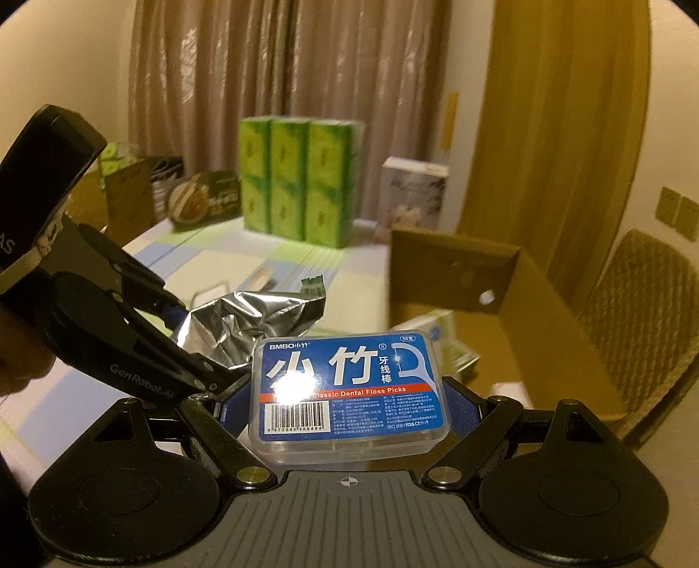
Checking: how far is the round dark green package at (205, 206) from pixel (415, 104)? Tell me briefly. Around 111.1 centimeters.
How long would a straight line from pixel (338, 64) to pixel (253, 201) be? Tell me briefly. Estimated: 110.3 centimeters.
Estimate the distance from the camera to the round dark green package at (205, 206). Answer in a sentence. The camera is 71.3 centimeters from the round dark green package at (205, 206).
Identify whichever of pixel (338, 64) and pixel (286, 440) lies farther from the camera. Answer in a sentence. It would be pixel (338, 64).
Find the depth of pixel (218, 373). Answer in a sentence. I'd say 16.9 centimeters.
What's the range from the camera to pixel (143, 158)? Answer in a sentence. It's 122.7 centimeters away.
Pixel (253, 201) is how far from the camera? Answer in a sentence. It's about 68.3 centimeters away.
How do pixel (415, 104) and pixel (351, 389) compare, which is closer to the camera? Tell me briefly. Pixel (351, 389), by the look of it.
